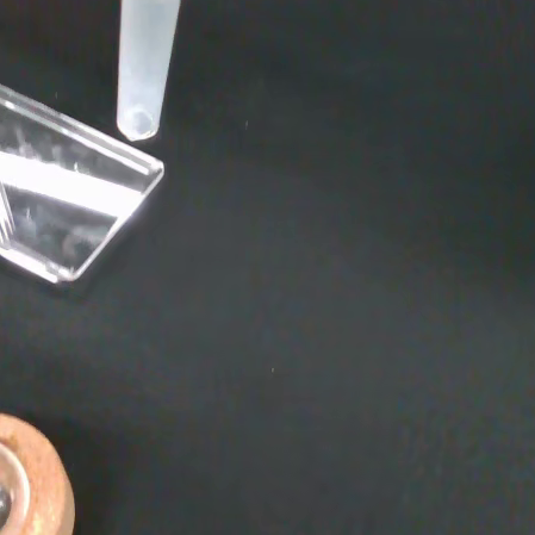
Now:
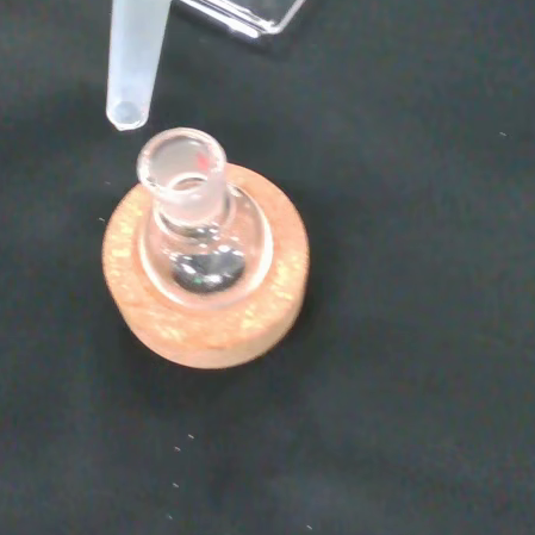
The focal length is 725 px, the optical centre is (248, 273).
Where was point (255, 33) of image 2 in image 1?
[55, 279]
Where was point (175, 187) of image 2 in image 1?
out of view
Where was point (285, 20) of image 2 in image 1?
[84, 267]
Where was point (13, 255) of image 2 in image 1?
out of view
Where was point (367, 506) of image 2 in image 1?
out of view
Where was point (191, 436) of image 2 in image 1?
out of view
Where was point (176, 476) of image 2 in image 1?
out of view
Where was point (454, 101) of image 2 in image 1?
[229, 342]
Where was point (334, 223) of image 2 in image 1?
[109, 461]
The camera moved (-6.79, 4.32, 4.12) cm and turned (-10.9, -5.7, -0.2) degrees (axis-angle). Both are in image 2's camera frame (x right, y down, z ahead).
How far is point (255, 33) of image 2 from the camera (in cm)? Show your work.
In image 1: (55, 279)
Lens distortion: small
Corrected for the turn = (55, 279) rotated by (10.9, 5.7, 0.2) degrees = (128, 140)
Parallax in x = 128 - 255 = -127 px
Pixels from centre = 128 - 248 = -120 px
Depth = (focal length · move right - pixels from centre · move ahead) / parallax = (725 · (-6.79) - (-120) · 4.12) / (-127) = (-4922.75 - (-494.4)) / (-127) = -4428.35 / (-127) = 34.9 cm
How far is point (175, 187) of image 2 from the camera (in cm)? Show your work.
In image 1: out of view, so can't triangulate
Depth ≈ 23.4 cm
